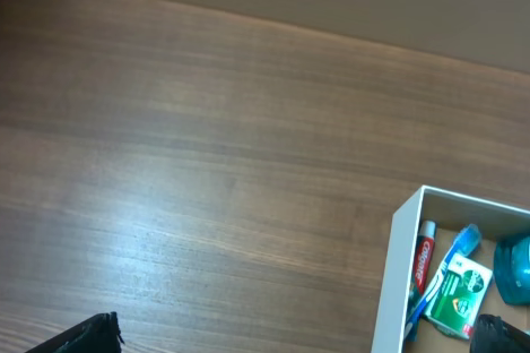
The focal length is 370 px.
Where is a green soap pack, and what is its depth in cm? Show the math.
Location: (453, 308)
Edges: (444, 331), (478, 262)
Size in pixels = sqrt((478 - 444)**2 + (331 - 262)**2) = 77 px
Actual size ~ 9.3 cm
Depth = focal length * actual size / size in pixels = 370 * 9.3 / 77 = 44.7 cm
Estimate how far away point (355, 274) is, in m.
0.455
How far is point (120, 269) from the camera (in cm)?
44.0
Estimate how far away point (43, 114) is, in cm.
50.9
